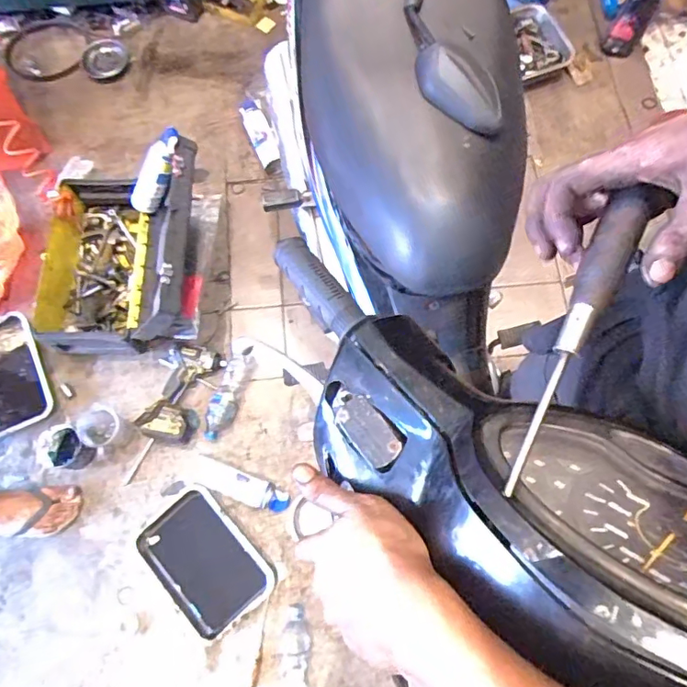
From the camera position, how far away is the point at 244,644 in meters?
1.223

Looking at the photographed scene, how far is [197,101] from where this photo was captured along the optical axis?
1.913 m

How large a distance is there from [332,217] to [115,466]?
0.955 m

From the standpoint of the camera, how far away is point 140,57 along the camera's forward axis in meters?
2.036

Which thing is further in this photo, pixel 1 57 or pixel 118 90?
pixel 1 57

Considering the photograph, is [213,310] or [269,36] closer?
[213,310]

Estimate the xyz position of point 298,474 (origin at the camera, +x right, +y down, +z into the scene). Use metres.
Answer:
(-0.031, 0.091, 0.364)

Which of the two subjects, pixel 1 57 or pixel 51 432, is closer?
pixel 51 432

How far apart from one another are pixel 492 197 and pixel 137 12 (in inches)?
86.66

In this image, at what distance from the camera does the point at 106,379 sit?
1.468 m

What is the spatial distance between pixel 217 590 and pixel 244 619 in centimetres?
9.5

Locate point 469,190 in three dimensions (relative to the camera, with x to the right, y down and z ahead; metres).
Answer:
(0.156, -0.189, 0.649)

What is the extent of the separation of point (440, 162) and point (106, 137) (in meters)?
1.618

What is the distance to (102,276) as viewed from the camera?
149.8 cm

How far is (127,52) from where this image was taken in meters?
2.070

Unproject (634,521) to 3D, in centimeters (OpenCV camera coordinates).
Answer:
(16.8, 10.3, 30.3)

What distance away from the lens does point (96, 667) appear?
4.073 ft

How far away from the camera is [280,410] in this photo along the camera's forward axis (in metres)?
1.398

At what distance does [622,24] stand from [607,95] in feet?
0.662

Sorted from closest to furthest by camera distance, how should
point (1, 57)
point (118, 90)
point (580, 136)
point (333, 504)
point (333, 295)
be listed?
point (333, 504), point (333, 295), point (580, 136), point (118, 90), point (1, 57)

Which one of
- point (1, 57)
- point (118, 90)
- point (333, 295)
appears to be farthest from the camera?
point (1, 57)

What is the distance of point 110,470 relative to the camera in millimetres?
1390

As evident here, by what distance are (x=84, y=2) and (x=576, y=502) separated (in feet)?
9.124
